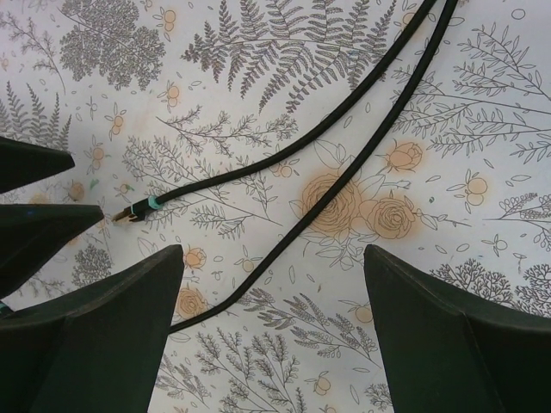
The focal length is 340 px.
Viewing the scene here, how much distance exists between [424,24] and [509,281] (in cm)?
16.1

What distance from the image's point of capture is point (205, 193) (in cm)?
26.3

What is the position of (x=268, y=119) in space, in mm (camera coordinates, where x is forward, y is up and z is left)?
(242, 65, 5)

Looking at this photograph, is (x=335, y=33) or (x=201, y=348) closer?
(x=335, y=33)

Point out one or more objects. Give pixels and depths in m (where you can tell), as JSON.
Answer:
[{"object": "cable", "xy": [347, 175]}, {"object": "plug", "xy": [128, 212], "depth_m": 0.286}]

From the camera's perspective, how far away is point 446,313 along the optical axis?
7.8 centimetres

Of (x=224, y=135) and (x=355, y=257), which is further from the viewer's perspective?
(x=224, y=135)

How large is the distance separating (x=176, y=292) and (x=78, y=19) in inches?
11.65

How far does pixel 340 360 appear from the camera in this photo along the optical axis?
232mm

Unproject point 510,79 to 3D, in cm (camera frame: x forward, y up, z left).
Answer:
(18.9, 7.4, -13.3)

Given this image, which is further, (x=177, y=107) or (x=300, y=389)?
(x=177, y=107)

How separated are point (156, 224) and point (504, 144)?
0.253 metres

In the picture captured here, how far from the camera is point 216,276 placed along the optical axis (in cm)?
26.4

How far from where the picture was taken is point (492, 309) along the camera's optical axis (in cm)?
8.0

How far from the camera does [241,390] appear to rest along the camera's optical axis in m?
0.262

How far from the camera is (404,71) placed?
20.8cm

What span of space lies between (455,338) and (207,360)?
238mm

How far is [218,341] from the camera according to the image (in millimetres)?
267
